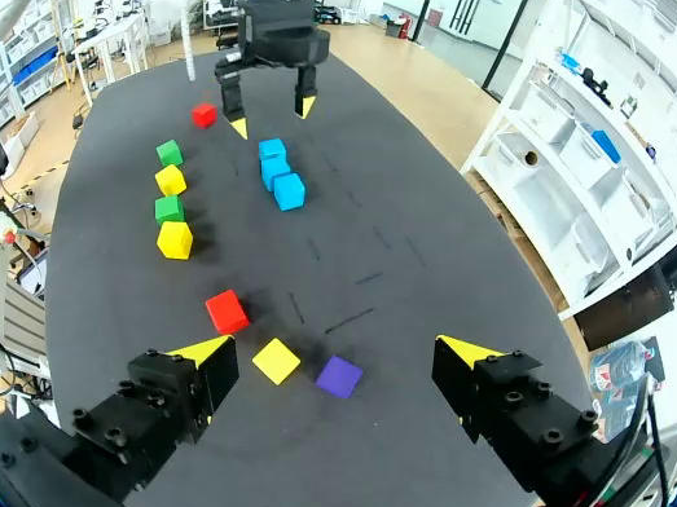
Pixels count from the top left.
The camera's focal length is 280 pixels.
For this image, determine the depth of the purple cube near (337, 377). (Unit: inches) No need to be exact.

9 inches

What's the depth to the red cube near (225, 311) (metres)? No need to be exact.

0.23 metres

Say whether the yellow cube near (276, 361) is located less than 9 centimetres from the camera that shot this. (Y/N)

N

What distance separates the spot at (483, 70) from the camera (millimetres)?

2696 millimetres

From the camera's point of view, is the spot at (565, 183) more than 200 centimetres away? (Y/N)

N

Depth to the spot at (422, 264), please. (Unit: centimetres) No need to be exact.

32 centimetres

